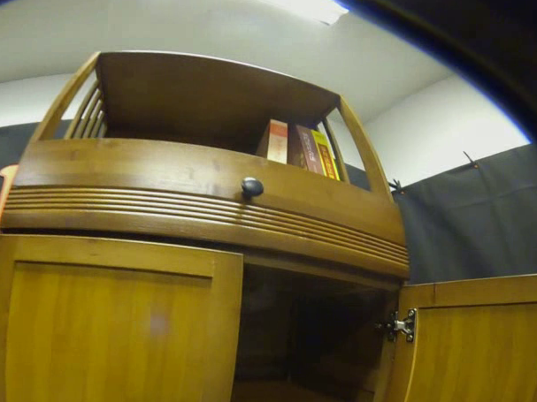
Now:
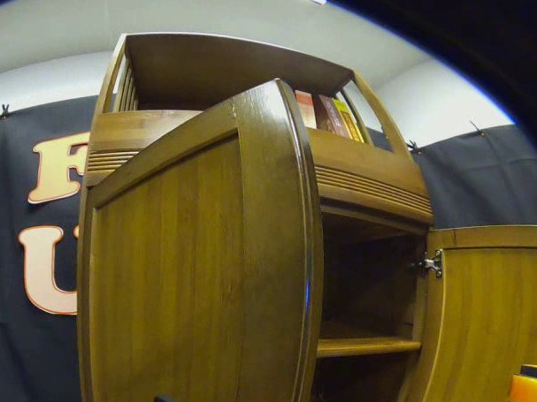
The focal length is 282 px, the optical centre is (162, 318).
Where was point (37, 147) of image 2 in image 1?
[3, 171]
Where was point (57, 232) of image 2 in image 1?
hidden
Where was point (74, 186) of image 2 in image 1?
hidden
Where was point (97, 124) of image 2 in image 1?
[29, 153]
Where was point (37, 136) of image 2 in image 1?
[7, 159]
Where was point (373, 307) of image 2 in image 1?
[331, 368]
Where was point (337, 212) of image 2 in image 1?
[291, 268]
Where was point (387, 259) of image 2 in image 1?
[352, 316]
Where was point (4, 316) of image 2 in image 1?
out of view
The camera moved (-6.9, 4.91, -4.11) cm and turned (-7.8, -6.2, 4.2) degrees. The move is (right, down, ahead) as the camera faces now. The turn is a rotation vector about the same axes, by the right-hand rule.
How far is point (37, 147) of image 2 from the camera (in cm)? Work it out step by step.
In image 1: (3, 171)
Lens distortion: too large to triangulate
Depth ≈ 75.7 cm
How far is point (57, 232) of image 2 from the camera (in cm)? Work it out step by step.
In image 1: hidden, so can't triangulate
Depth ≈ 78.4 cm
